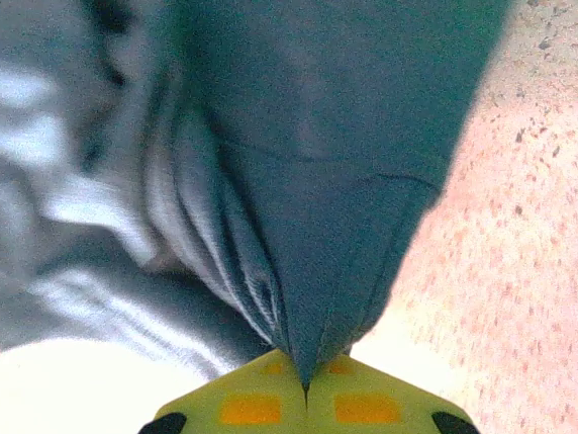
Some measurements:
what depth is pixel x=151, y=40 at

~0.172 m.

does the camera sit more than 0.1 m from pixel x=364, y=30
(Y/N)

Y.

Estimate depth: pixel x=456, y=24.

~0.159 m.

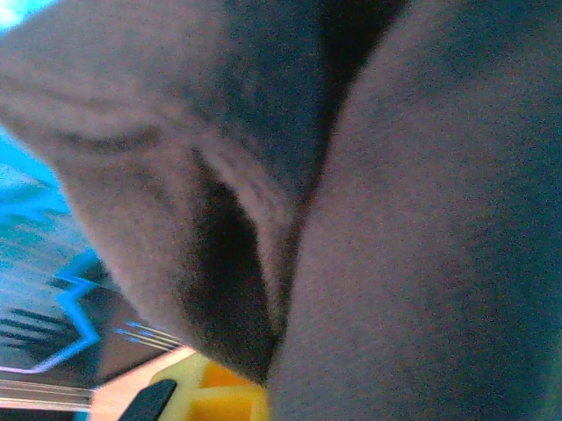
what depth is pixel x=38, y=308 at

~0.527 m.

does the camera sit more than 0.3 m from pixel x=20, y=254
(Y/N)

Y.

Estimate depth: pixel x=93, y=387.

~0.812 m.

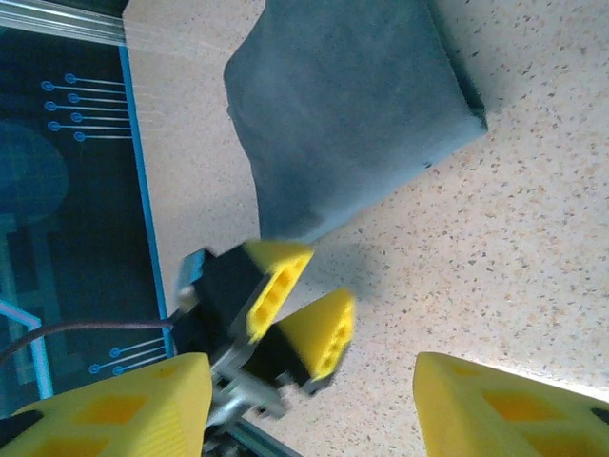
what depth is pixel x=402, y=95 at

~0.221 m.

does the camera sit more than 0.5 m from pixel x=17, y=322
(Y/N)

Y.

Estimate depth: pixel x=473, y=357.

~0.251 m.

